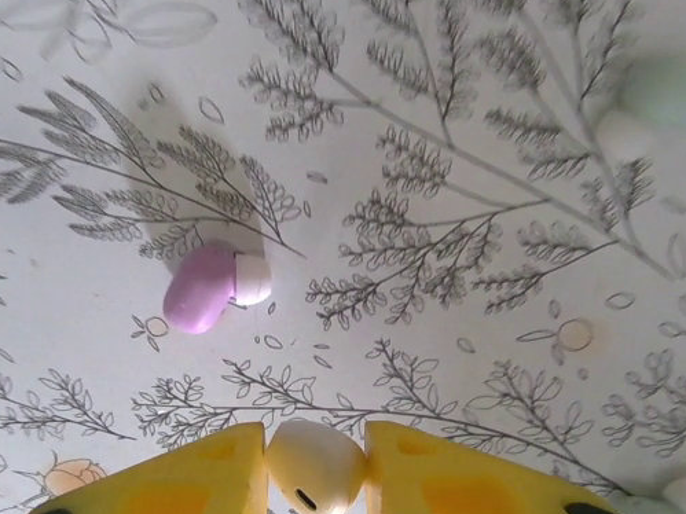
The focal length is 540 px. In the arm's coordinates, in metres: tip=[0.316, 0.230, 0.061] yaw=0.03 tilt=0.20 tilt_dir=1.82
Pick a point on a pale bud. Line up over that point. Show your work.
Pale bud: at (308, 458)
Spot straight below the gripper: (316, 448)
Gap right in the picture ≈ -0.001 m
Gap up in the picture ≈ 0.006 m
Picture right, in the arm's axes = (cos(yaw), sin(yaw)) = (cos(0.03), sin(0.03)) = (1.000, 0.030)
Picture up, in the arm's axes = (-sin(yaw), cos(yaw)) = (-0.030, 1.000)
Move = gap right × picture right + gap up × picture up = -0.001 × (1.000, 0.030) + 0.006 × (-0.030, 1.000) = (-0.001, 0.006) m
New position = tip + move = (0.316, 0.230) + (-0.001, 0.006) = (0.315, 0.236) m
Distance to move = √((-0.001)² + 0.006²) = 0.006 m
Already lined up (within 0.02 m)? 0.006 < 0.02, so yes
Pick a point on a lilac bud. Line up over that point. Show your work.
Lilac bud: at (200, 290)
Spot straight below the gripper: (316, 448)
Gap right in the picture ≈ -0.027 m
Gap up in the picture ≈ 0.018 m
Picture right, in the arm's axes = (cos(yaw), sin(yaw)) = (cos(0.03), sin(0.03)) = (1.000, 0.030)
Picture up, in the arm's axes = (-sin(yaw), cos(yaw)) = (-0.030, 1.000)
Move = gap right × picture right + gap up × picture up = -0.027 × (1.000, 0.030) + 0.018 × (-0.030, 1.000) = (-0.028, 0.017) m
New position = tip + move = (0.316, 0.230) + (-0.028, 0.017) = (0.288, 0.247) m
Distance to move = √((-0.028)² + 0.017²) = 0.033 m
Already lined up (within 0.02 m)? 0.033 ≥ 0.02, so no
